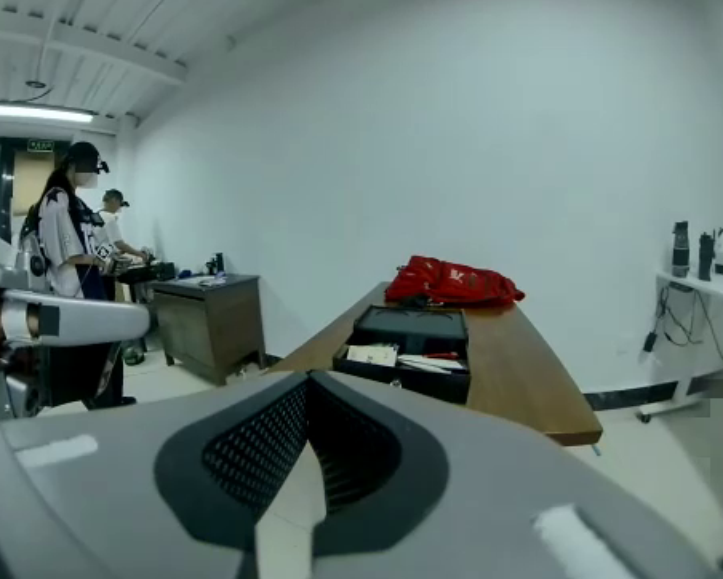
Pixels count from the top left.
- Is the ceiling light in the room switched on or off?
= The ceiling light is switched on.
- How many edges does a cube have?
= A cube has 12 edges.
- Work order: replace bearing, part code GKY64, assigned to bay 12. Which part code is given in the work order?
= The part code is GKY64.
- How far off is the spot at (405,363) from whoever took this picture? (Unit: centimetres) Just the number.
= 45
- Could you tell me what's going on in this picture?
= It's a wide-angle view of a white-walled room with a wooden table holding a crumpled red fabric item and an open black box, while two people in caps stand at the left.
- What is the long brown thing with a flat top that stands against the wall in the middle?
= A wooden table
